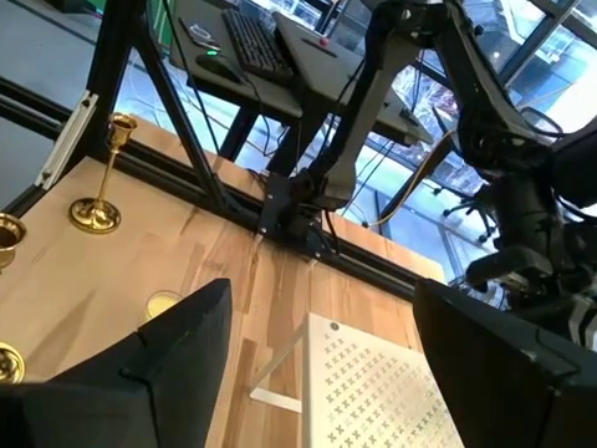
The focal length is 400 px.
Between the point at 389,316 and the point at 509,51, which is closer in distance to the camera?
the point at 389,316

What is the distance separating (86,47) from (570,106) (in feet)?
12.98

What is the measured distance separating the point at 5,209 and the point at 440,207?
11.960 ft

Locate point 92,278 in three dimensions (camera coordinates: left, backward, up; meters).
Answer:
(0.251, -0.484, -0.066)

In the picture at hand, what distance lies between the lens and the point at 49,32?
2.60m

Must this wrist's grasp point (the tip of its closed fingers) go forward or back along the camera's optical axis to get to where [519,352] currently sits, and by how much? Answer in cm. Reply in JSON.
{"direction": "back", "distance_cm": 4.3}

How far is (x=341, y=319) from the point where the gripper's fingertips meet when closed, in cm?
56.8

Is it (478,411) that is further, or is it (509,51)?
(509,51)

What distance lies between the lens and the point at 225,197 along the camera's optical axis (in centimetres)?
68.8

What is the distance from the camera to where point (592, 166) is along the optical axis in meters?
0.34

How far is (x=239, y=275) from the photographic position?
613 millimetres

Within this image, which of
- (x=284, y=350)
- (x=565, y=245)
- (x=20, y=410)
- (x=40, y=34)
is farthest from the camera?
(x=40, y=34)

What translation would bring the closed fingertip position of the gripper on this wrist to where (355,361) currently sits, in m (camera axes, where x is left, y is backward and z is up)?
(-0.045, -0.273, -0.112)

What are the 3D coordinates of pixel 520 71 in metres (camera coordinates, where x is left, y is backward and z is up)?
(-1.935, -3.514, 1.329)

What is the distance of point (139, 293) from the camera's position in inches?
19.83

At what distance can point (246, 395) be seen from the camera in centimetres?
47.6

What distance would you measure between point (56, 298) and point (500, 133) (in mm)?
502

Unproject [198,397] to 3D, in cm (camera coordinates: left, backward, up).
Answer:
(2.0, -7.8, -3.4)

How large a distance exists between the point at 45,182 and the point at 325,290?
0.45m

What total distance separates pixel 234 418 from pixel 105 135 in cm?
45.9

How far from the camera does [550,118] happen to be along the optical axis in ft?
11.87

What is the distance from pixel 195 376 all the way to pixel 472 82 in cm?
46.0

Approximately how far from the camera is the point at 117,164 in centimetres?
64.7

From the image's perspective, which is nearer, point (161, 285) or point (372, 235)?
point (161, 285)

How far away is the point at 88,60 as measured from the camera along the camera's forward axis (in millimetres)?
2574

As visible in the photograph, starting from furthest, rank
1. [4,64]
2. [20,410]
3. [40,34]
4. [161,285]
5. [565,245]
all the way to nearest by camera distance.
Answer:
[40,34], [4,64], [161,285], [565,245], [20,410]

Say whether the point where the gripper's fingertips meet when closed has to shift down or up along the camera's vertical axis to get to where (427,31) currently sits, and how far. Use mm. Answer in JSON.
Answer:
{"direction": "up", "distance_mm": 262}
